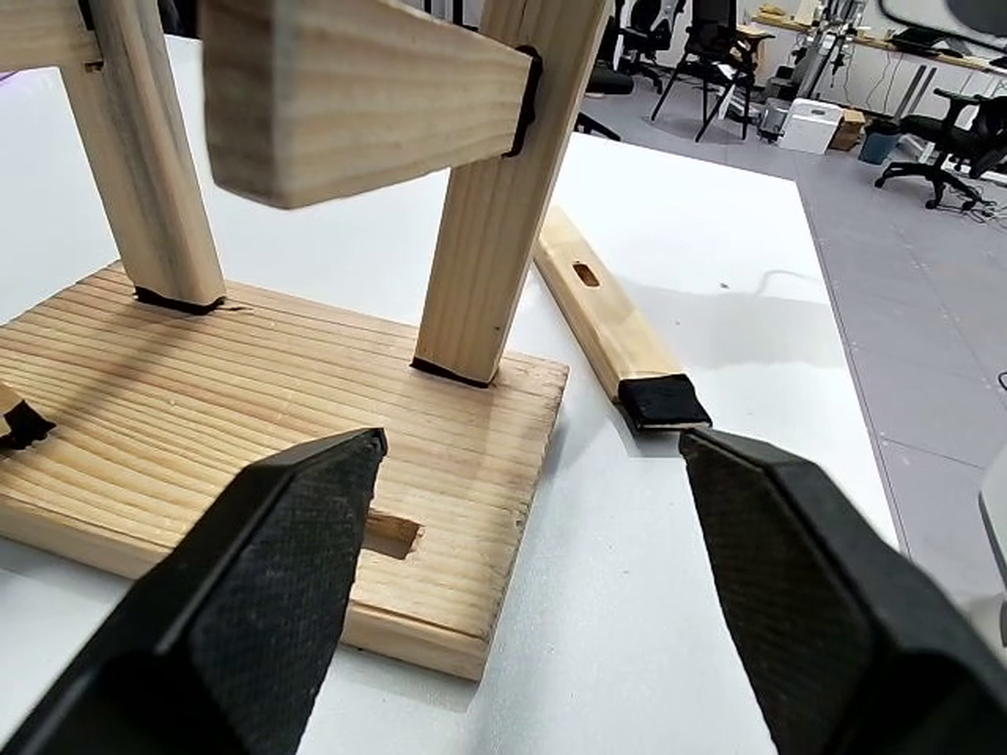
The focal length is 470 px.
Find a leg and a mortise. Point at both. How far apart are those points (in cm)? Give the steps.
Leg: at (123, 103), depth ~ 16.9 cm
Mortise: at (389, 535), depth ~ 16.3 cm
Gap in the image plane ~ 18.2 cm
Depth gap = 16.9 - 16.3 = 0.6 cm
Total distance = sqrt(gap in the image plane**2 + depth gap**2) = sqrt(18.2**2 + 0.6**2) = 18.2 cm
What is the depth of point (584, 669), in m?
0.16
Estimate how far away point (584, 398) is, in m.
0.26
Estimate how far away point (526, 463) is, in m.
0.19
